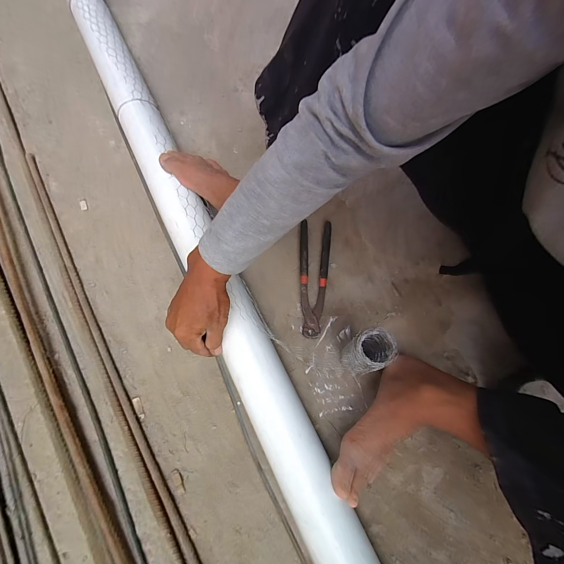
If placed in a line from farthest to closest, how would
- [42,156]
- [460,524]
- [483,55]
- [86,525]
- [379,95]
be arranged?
[42,156], [460,524], [86,525], [379,95], [483,55]

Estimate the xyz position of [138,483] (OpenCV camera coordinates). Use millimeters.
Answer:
(-208, 293, 408)

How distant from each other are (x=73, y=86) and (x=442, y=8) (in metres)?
0.787

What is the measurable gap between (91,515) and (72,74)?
0.861 metres

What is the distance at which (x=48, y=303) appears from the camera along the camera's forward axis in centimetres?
47.5

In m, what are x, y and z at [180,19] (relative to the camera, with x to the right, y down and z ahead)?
(-0.257, -0.664, 0.710)

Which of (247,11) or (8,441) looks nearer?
(8,441)

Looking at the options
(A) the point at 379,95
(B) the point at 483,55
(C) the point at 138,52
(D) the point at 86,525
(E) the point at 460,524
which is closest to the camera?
(B) the point at 483,55

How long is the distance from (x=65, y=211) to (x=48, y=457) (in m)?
0.412

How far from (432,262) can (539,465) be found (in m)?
0.328

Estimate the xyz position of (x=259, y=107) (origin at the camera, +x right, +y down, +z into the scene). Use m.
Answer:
(-0.029, -0.219, 0.353)

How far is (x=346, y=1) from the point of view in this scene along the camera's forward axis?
0.758ft

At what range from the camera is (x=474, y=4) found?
0.145 m

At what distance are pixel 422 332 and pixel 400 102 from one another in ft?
1.312

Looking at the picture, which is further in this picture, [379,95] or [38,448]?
[38,448]

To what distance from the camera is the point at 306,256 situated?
513 mm

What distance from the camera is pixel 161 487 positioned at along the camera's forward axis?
1.317 feet

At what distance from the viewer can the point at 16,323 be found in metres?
0.447

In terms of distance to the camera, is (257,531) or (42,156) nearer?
(257,531)

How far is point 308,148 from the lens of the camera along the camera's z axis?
0.810ft

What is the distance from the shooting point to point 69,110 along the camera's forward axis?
61.1 centimetres

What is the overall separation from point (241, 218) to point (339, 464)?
33.3 centimetres

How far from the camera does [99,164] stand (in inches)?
22.55
